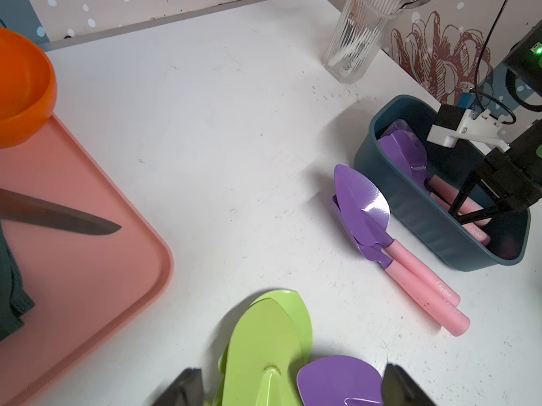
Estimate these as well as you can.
How big is the sideways gap from the hand to the blue box at pixel 412,212, and which way?
a) left 15.3 cm
b) right 15.3 cm
-> b) right 15.3 cm
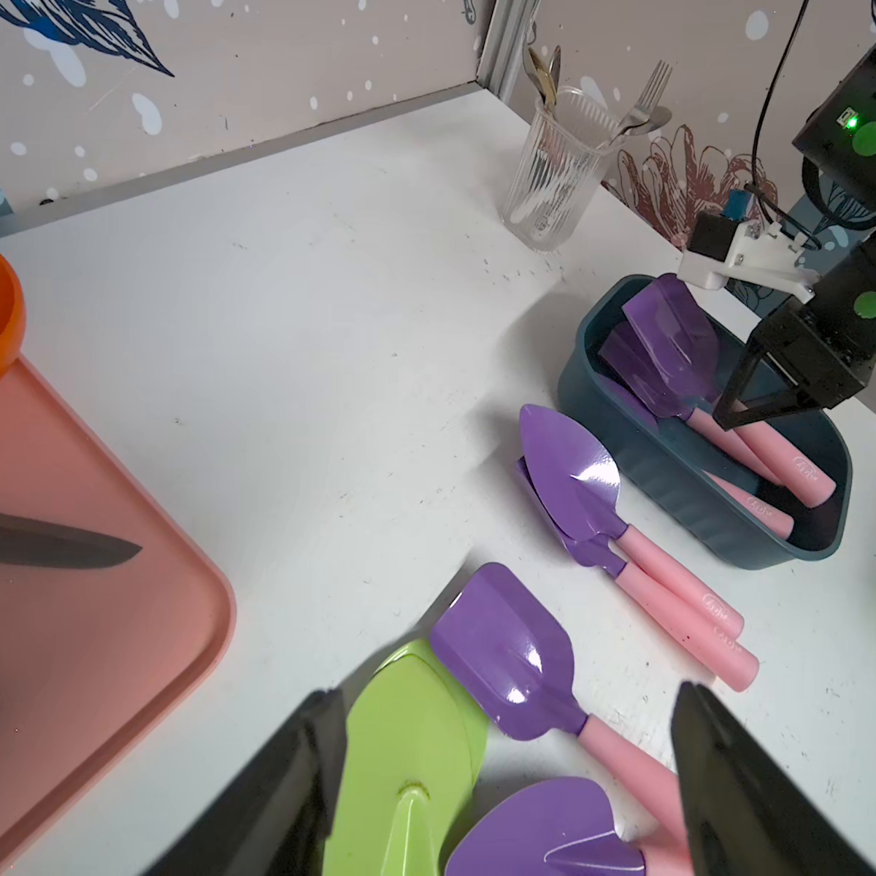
How big is the sideways gap from the hand to the green blade at pixel 409,727, and which way?
a) left 5.1 cm
b) right 5.1 cm
-> a) left 5.1 cm
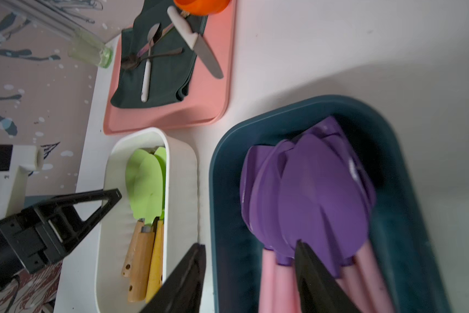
How big is the sideways gap from the hand to the dark blue box at pixel 226,184, and which way?
a) left 2.6 cm
b) right 2.6 cm
-> a) left 2.6 cm
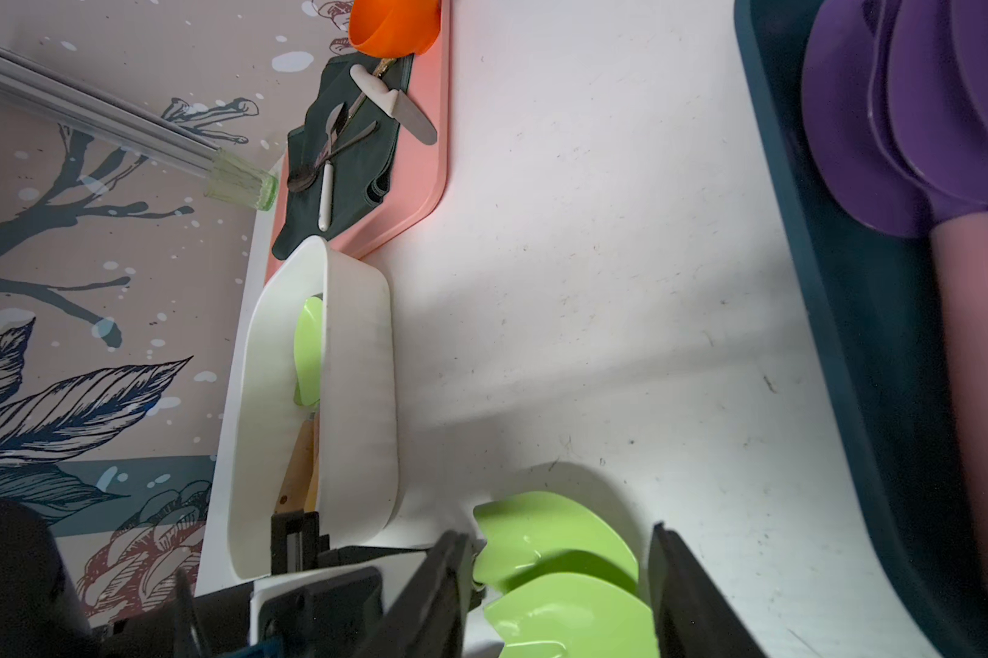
How big is the sideways gap from the hand to the purple shovels at pixel 987,112, and which way?
a) left 12.2 cm
b) right 12.2 cm
-> b) right 12.2 cm
